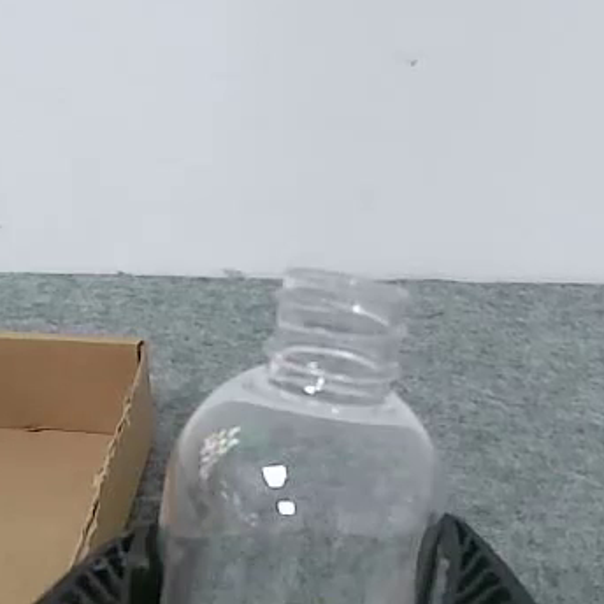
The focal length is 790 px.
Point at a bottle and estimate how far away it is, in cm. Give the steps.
Position in the image: (294, 510)
Endpoints: (161, 528), (417, 557)
Apparent size = √((417 - 161)² + (557 - 528)²) = 258 px
Real size ≈ 4.1 cm
Distance from the camera = focal length × real size / apparent size = 790 × 4.1 / 258 = 12.6 cm
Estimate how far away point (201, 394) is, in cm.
40.1
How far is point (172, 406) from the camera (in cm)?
39.5
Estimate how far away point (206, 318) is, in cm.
45.9
